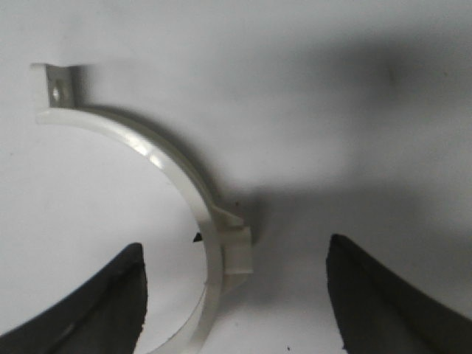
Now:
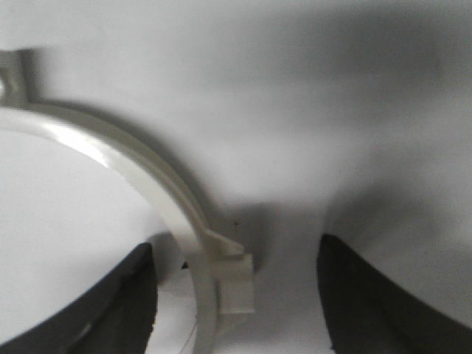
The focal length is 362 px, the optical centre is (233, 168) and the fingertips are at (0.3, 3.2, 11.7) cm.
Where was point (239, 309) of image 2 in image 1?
[240, 269]
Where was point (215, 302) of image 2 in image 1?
[222, 264]
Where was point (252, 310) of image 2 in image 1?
[251, 270]
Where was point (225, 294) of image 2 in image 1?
[229, 257]
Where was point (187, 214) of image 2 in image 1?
[202, 196]
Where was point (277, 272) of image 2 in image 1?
[272, 243]
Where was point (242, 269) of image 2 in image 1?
[242, 237]
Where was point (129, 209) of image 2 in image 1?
[154, 191]
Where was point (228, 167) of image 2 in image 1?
[232, 159]
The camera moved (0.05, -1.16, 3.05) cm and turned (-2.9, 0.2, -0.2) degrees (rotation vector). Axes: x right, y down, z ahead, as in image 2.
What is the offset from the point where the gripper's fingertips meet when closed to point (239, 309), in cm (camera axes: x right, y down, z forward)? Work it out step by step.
In image 1: (240, 269)
Lens distortion: small
With the camera's turn undone = (240, 269) rotated by (2.9, -0.2, 0.2) degrees = (238, 250)
Parallax in y = 250 − 309 = -59 px
Pixels from centre = 250 − 168 = 82 px
Depth = (focal length × move down − pixels from centre × move ahead) / parallax = (362 × (-1.16) − 82 × 3.05) / (-59) = (-419.92 − 250.1) / (-59) = -670.02 / (-59) = 11.4 cm
Right of the camera = (x − centre x) × depth / focal length = (239 − 233) × 11.4 / 362 = 0.2 cm
Down from the camera = (y − centre y) × depth / focal length = (309 − 168) × 11.4 / 362 = 4.4 cm
Offset = (right, down, depth) − fingertips = (0.2, 4.4, 11.4) − (0.3, 3.2, 11.7) = (-0.1, 1.2, -0.3) cm
Would the fingertips close on that exact spot? maybe
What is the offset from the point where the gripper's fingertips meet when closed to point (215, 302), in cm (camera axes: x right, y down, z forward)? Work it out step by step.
In image 1: (222, 264)
Lens distortion: small
With the camera's turn undone = (222, 264) rotated by (2.9, -0.2, 0.2) degrees = (221, 245)
Parallax in y = 245 − 302 = -57 px
Pixels from centre = 245 − 168 = 77 px
Depth = (focal length × move down − pixels from centre × move ahead) / parallax = (362 × (-1.16) − 77 × 3.05) / (-57) = (-419.92 − 234.85) / (-57) = -654.77 / (-57) = 11.5 cm
Right of the camera = (x − centre x) × depth / focal length = (215 − 233) × 11.5 / 362 = -0.6 cm
Down from the camera = (y − centre y) × depth / focal length = (302 − 168) × 11.5 / 362 = 4.3 cm
Offset = (right, down, depth) − fingertips = (-0.6, 4.3, 11.5) − (0.3, 3.2, 11.7) = (-0.9, 1.1, -0.2) cm
Would the fingertips close on that exact spot? yes
